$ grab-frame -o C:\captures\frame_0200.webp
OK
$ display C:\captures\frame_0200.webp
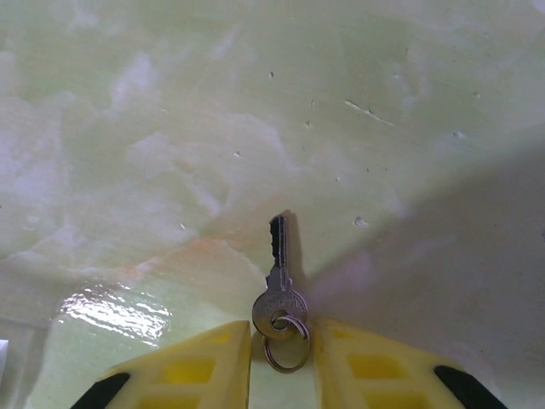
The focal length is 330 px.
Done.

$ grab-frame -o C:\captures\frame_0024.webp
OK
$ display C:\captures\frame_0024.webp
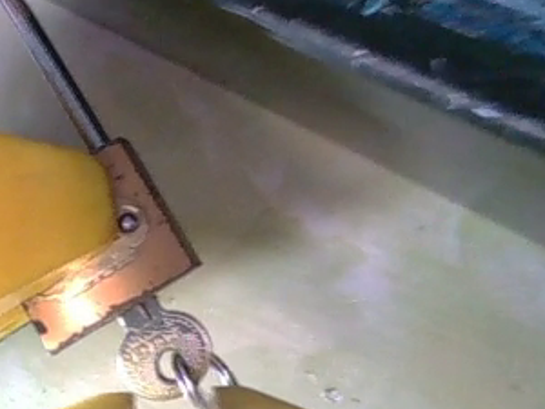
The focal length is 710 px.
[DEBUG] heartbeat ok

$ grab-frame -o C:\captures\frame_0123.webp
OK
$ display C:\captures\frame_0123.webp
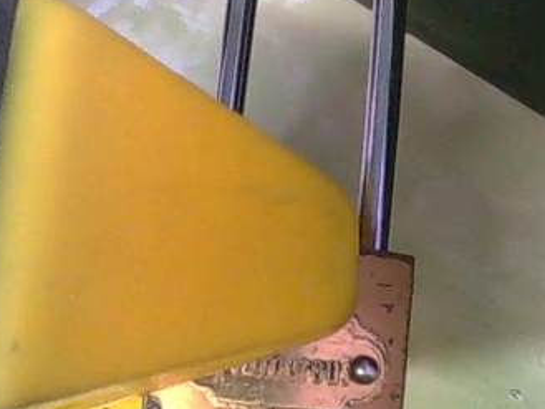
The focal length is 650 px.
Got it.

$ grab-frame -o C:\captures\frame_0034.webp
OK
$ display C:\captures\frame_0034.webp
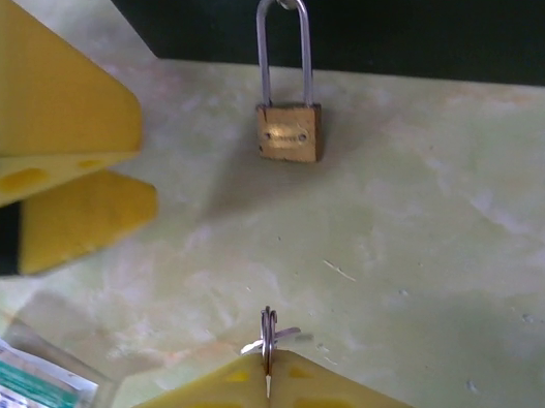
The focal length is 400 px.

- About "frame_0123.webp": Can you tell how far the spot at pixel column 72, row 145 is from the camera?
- ~2.0 inches
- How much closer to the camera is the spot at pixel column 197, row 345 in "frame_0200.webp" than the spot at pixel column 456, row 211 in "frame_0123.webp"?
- 1.9 inches
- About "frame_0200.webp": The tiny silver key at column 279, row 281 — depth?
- ~3.7 inches
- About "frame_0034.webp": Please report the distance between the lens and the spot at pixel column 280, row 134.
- ~7.4 inches
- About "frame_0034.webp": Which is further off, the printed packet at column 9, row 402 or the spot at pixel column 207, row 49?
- The spot at pixel column 207, row 49
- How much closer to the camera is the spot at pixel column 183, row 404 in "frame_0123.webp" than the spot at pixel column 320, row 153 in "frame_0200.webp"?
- 1.1 inches
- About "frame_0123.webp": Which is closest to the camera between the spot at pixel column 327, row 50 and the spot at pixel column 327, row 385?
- The spot at pixel column 327, row 385
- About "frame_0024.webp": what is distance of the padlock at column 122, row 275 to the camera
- ~4.5 inches
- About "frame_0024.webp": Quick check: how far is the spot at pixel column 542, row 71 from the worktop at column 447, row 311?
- ~3.3 inches
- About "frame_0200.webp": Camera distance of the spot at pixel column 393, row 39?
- ~3.9 inches
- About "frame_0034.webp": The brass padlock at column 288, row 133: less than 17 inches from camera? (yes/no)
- Yes
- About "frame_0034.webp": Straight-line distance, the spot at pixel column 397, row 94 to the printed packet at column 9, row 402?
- ~9.3 inches
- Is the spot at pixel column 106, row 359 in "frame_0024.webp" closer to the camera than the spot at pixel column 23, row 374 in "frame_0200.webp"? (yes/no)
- No
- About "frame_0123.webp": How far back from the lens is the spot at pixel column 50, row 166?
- ~1.9 inches
